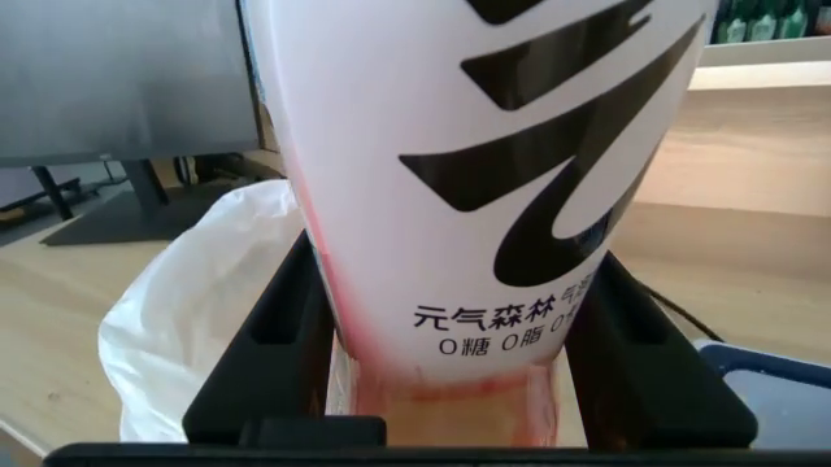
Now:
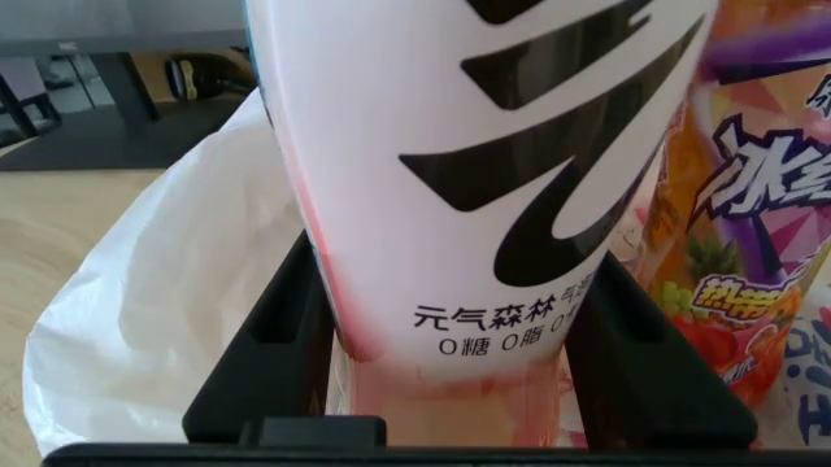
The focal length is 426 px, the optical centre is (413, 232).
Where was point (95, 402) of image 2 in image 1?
[127, 353]
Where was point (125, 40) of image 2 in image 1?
[146, 150]
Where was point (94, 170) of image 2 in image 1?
[118, 243]
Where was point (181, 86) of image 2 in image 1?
[185, 174]
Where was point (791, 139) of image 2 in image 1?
hidden
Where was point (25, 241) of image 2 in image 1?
[71, 295]
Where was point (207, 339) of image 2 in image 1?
[181, 331]
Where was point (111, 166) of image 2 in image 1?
[131, 239]
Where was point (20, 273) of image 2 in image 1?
[69, 316]
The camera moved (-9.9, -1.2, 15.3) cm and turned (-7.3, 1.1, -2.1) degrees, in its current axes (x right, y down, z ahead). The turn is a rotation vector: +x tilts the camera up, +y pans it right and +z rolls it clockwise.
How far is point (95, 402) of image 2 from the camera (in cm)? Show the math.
Match in image 1: (127, 353)
Lens distortion: small
With the camera's turn undone = (127, 353) rotated by (7.3, -1.1, 2.1) degrees = (119, 287)
Shift in y = 287 − 402 = -115 px
Pixels from centre = 287 − 232 = 55 px
Depth = (focal length × move down − pixels from centre × move ahead) / shift = (426 × (-1.2) − 55 × 15.3) / (-115) = (-511.2 − 841.5) / (-115) = -1352.7 / (-115) = 11.8 cm
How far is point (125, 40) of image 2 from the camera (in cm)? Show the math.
Match in image 1: (146, 150)
Lens distortion: small
With the camera's turn undone = (146, 150) rotated by (7.3, -1.1, 2.1) degrees = (129, 80)
Shift in y = 80 − 40 = 40 px
Pixels from centre = 80 − 232 = -152 px
Depth = (focal length × move down − pixels from centre × move ahead) / shift = (426 × (-1.2) − (-152) × 15.3) / 40 = (-511.2 − (-2325.6)) / 40 = 1814.4 / 40 = 45.4 cm
